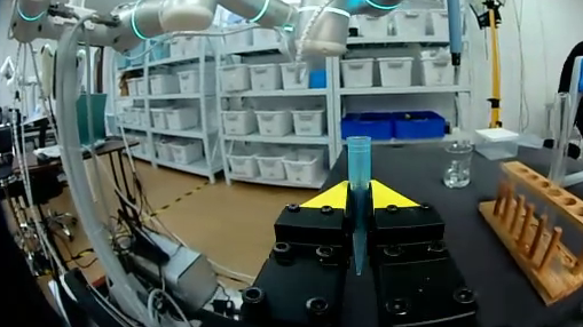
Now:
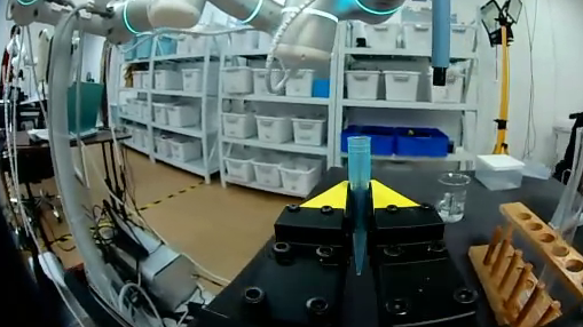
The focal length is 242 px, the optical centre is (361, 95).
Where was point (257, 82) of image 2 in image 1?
[254, 78]
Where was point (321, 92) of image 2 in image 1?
[318, 82]
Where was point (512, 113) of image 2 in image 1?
[504, 92]
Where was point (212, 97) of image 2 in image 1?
[210, 97]
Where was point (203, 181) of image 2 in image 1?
[208, 181]
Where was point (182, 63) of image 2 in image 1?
[177, 66]
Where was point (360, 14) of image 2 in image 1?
[368, 9]
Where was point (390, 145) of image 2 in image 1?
[388, 130]
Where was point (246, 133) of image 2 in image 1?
[247, 129]
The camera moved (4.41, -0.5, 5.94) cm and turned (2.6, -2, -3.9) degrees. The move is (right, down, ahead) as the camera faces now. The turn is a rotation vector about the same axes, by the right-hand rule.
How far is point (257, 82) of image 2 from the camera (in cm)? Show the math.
Match in image 1: (254, 78)
Lens distortion: too large to triangulate
Depth by eye ≈ 204.7 cm
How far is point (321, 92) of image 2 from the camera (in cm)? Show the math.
Match in image 1: (318, 82)
Lens distortion: small
With the camera's turn undone = (318, 82) rotated by (-2.6, 2, 3.9) degrees = (327, 90)
Shift in x = 327 - 321 = 6 px, too small to triangulate
Depth by eye ≈ 200.2 cm
